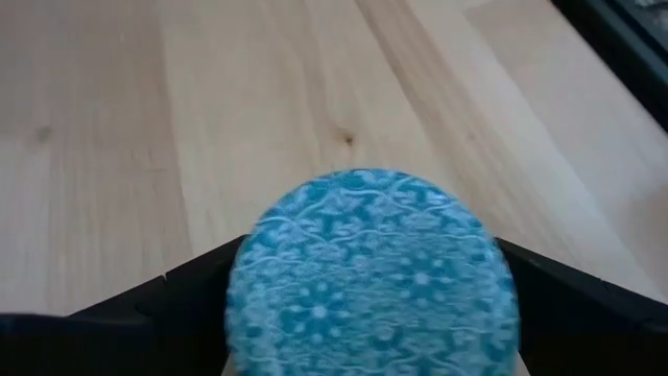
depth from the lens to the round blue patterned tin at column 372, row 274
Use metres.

About 0.072 meters.

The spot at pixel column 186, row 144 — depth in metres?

The spot at pixel column 186, row 144 sits about 0.133 meters away.

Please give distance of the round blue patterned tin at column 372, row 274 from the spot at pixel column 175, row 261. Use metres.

Best guess: 0.075 meters.

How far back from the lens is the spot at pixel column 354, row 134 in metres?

The spot at pixel column 354, row 134 sits about 0.135 meters away.

